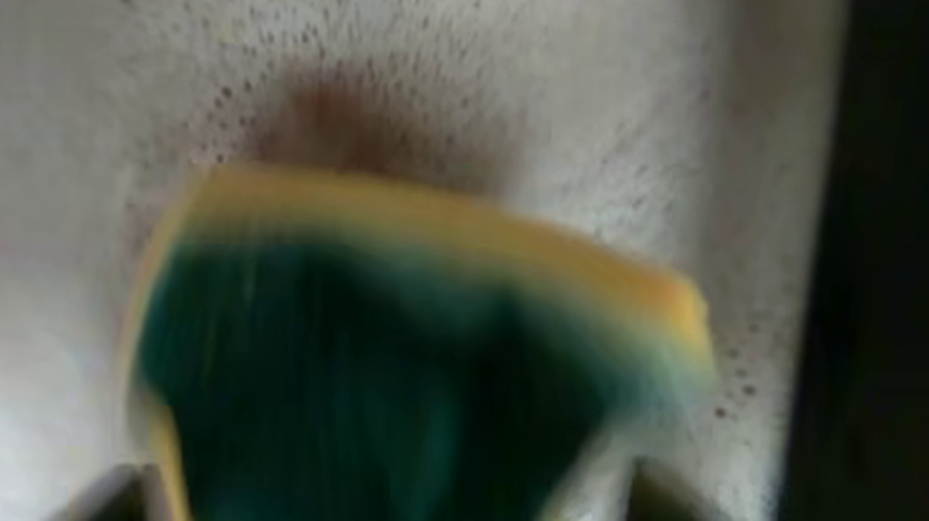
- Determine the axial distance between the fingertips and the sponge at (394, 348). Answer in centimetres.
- 1.3 centimetres
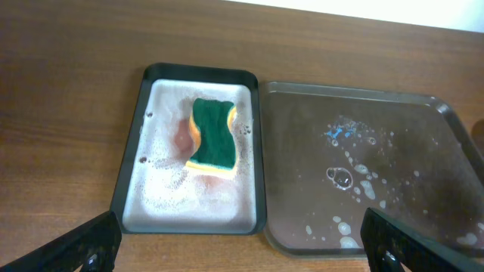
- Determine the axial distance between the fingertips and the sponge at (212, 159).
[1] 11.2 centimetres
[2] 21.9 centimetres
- [2]
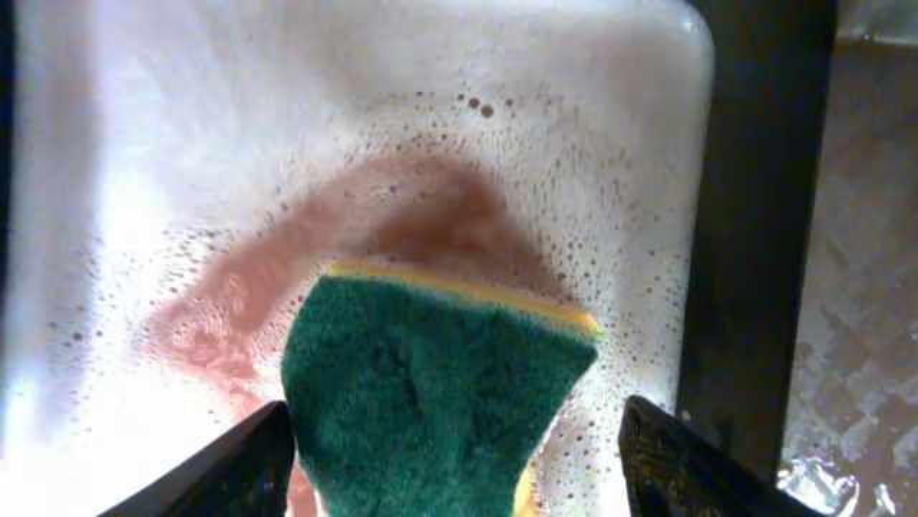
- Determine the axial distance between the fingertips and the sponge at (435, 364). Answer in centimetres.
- 0.9 centimetres
